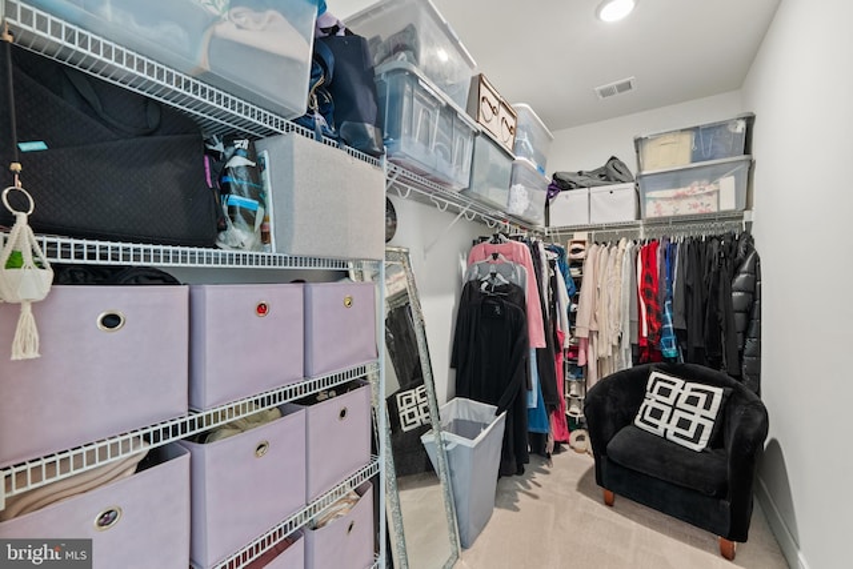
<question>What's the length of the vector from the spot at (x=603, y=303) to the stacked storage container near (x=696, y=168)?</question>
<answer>2.7 feet</answer>
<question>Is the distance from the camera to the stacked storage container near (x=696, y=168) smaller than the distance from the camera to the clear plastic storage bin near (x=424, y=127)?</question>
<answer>Nope</answer>
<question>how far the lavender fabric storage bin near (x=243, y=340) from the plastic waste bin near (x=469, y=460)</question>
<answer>3.4 feet</answer>
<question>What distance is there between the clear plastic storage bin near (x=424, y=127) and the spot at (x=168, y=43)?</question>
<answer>2.6 feet</answer>
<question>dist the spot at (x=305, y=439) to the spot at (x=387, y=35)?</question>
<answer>4.2 feet</answer>
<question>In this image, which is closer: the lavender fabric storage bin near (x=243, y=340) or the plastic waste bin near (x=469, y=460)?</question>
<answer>The lavender fabric storage bin</answer>
